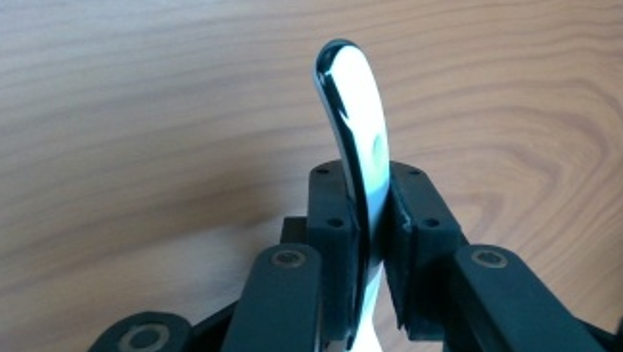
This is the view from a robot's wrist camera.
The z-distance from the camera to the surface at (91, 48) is 10.1 cm.
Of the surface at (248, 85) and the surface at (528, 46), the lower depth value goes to the surface at (248, 85).
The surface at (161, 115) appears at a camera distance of 10.9 cm.
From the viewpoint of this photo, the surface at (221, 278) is 11.7 cm away.
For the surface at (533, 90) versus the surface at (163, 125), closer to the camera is the surface at (163, 125).
